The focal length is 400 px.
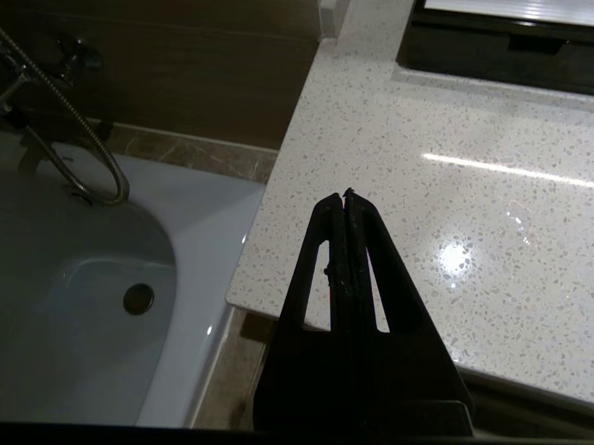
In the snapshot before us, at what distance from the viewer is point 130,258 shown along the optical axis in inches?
41.63

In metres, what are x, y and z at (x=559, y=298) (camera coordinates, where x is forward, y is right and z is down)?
(0.311, 0.209, 0.061)

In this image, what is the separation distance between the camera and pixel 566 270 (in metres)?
0.319

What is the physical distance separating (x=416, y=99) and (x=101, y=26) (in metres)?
0.446

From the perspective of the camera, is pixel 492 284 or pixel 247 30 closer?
pixel 492 284

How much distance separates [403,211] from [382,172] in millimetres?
46

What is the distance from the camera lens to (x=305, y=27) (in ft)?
1.532

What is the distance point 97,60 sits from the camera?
2.082ft

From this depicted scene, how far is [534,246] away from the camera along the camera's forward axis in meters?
0.332

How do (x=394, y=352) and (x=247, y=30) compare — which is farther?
(x=247, y=30)

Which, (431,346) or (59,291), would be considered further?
(59,291)

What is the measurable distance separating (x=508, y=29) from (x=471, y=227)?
183 millimetres

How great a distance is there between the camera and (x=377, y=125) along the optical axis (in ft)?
1.356

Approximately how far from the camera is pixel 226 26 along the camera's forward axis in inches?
19.74

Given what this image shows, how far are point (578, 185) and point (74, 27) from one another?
2.178 ft

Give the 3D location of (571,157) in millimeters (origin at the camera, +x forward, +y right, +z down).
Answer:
(360, 251, -59)

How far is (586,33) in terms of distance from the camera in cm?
33.7
